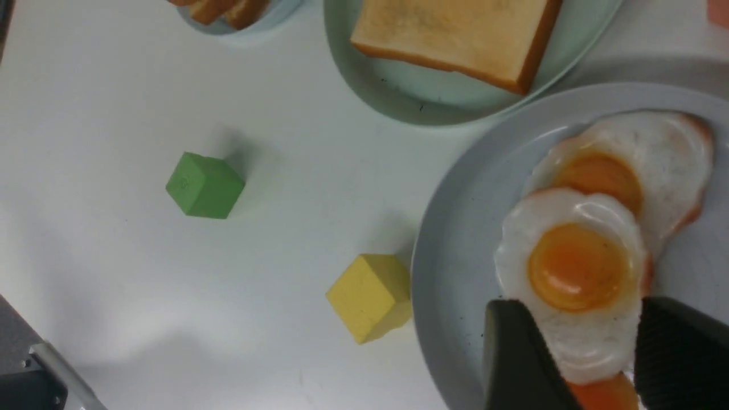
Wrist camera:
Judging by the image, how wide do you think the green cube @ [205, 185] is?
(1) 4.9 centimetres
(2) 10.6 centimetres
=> 1
